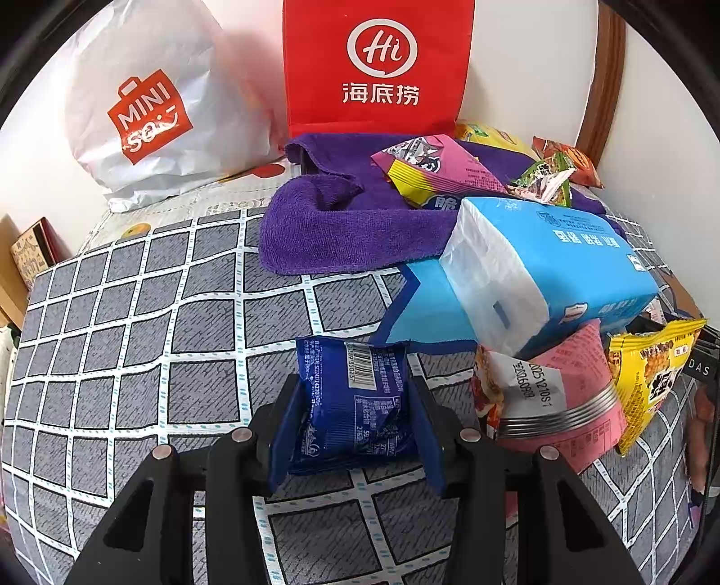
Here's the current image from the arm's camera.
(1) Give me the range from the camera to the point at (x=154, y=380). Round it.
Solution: 12 cm
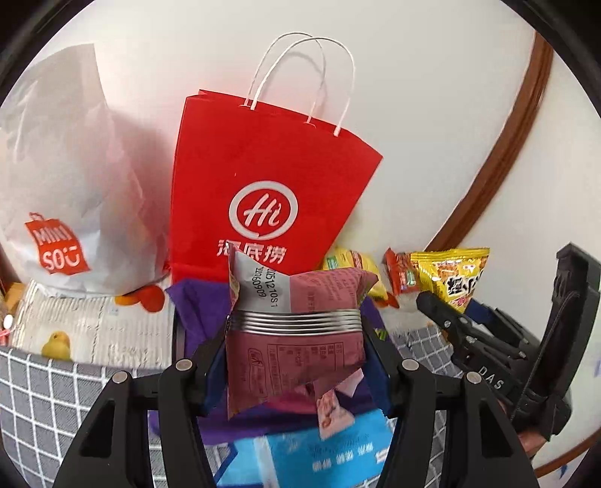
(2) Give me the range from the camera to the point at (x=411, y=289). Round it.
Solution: 54 cm
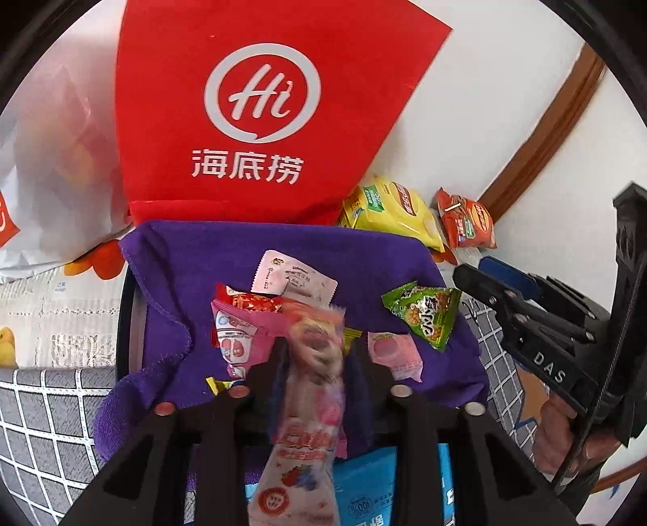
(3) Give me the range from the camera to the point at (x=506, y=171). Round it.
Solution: 42 cm
